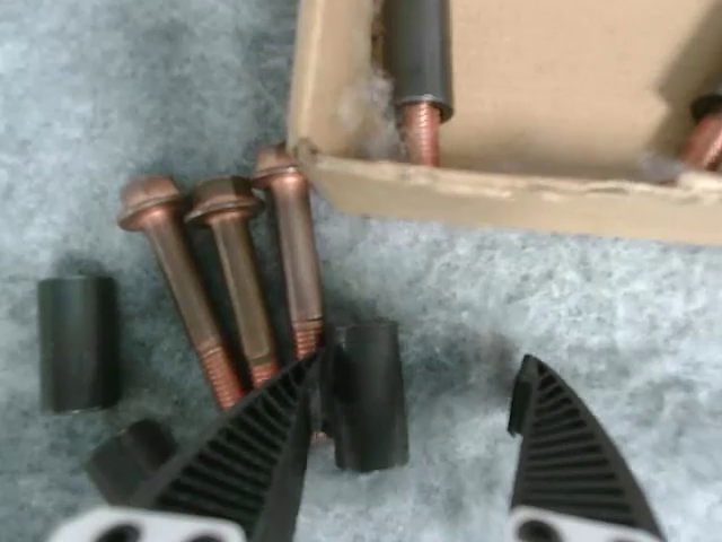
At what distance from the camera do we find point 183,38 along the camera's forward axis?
0.153 metres

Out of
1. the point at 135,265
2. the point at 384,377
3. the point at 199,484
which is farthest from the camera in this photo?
the point at 135,265

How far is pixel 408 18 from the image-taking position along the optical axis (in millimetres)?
129

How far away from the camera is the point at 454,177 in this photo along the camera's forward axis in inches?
3.59

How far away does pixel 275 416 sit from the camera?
103mm

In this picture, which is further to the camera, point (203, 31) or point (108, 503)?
point (203, 31)

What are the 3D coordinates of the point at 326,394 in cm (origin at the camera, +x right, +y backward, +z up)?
(-1.2, -12.6, -3.0)

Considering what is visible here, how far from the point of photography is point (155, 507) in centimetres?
7.5

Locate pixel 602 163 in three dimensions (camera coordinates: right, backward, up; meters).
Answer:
(0.061, -0.136, 0.029)

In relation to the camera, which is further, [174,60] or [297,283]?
[174,60]

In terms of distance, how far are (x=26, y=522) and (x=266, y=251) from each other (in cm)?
9.8

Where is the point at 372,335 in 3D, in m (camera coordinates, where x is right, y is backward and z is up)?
(0.000, -0.121, -0.015)

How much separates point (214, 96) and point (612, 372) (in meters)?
0.133

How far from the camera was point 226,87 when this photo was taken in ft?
0.491

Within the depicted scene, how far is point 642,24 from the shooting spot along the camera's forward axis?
14.0 centimetres

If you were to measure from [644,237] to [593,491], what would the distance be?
7.2 centimetres

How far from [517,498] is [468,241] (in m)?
0.071

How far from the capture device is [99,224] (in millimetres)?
147

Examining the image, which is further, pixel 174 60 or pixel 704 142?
pixel 174 60

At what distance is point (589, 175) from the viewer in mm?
135

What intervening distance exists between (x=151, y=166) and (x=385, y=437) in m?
0.101

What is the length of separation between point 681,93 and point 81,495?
194 mm

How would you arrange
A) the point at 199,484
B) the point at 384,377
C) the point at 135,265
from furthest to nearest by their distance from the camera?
1. the point at 135,265
2. the point at 384,377
3. the point at 199,484
